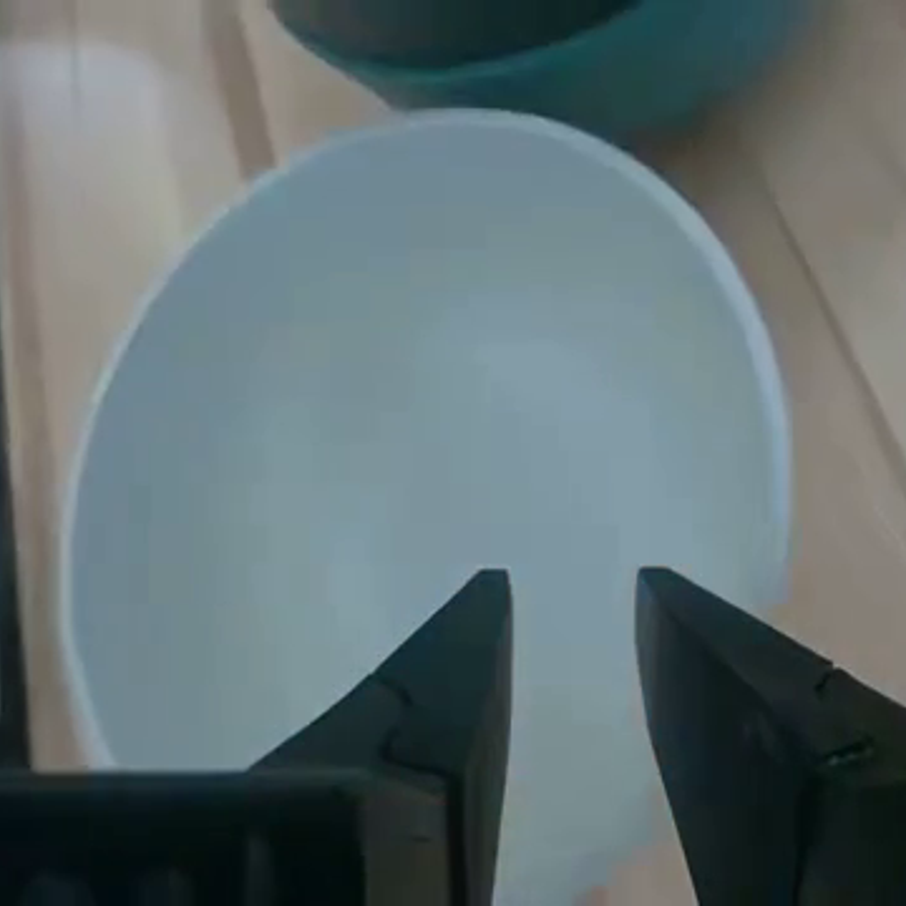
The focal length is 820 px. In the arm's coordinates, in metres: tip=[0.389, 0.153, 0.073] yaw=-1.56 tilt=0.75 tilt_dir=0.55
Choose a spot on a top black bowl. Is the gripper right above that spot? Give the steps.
Top black bowl: pixel (481, 39)
Going straight down, the gripper lands at: (706, 627)
Offset right in the image: about -0.019 m
Offset up in the image: about 0.106 m
Image right, in the arm's axes = (cos(yaw), sin(yaw)) = (cos(-1.56), sin(-1.56)) = (0.011, -1.000)
Image up, in the arm's axes = (-sin(yaw), cos(yaw)) = (1.000, 0.011)
Move = offset right * image right + offset up * image up = -0.019 * (0.011, -1.000) + 0.106 * (1.000, 0.011) = (0.106, 0.020) m
Target = tip + move = (0.389, 0.153) + (0.106, 0.020) = (0.495, 0.173) m
Distance to move = sqrt(0.106^2 + 0.020^2) = 0.108 m
Lined up (within 0.02 m)? 0.108 >= 0.02, so no
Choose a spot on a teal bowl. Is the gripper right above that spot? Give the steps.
Teal bowl: pixel (627, 76)
Going straight down, the gripper lands at: (706, 627)
Offset right in the image: about 0.004 m
Offset up in the image: about 0.103 m
Image right, in the arm's axes = (cos(yaw), sin(yaw)) = (cos(-1.56), sin(-1.56)) = (0.011, -1.000)
Image up, in the arm's axes = (-sin(yaw), cos(yaw)) = (1.000, 0.011)
Move = offset right * image right + offset up * image up = 0.004 * (0.011, -1.000) + 0.103 * (1.000, 0.011) = (0.103, -0.003) m
Target = tip + move = (0.389, 0.153) + (0.103, -0.003) = (0.492, 0.150) m
Distance to move = sqrt(0.103^2 + (-0.003)^2) = 0.103 m
Lined up (within 0.02 m)? 0.103 >= 0.02, so no
